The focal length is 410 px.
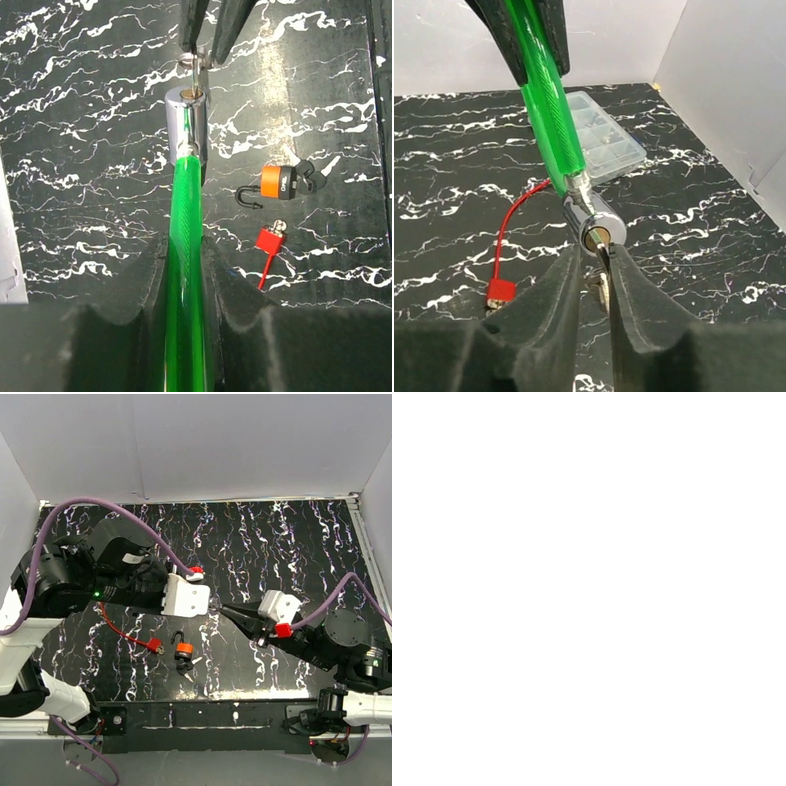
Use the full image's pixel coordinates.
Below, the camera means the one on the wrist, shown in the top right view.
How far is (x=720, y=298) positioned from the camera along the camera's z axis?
61.6 centimetres

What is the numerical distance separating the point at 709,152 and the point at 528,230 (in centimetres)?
47.5

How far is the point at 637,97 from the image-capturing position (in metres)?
0.955

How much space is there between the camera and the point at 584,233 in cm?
16.7

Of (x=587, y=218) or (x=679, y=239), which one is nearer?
(x=587, y=218)

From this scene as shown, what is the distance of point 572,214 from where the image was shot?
175 millimetres

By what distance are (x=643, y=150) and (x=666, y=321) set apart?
0.688 metres

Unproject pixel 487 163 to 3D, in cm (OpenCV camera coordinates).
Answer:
(-16.9, -5.4, 67.4)

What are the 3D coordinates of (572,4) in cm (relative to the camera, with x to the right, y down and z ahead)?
(-3.4, -37.6, 79.8)

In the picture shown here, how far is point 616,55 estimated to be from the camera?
947mm

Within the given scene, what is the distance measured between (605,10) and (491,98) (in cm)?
29.9

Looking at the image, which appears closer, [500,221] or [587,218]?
[587,218]

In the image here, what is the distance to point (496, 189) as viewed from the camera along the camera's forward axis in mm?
640

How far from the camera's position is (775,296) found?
2.130 feet

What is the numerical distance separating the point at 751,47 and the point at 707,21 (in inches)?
5.30

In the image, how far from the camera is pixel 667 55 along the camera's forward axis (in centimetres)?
99.0

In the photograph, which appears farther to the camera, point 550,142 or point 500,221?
point 500,221

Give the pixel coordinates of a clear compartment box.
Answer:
(605, 145)
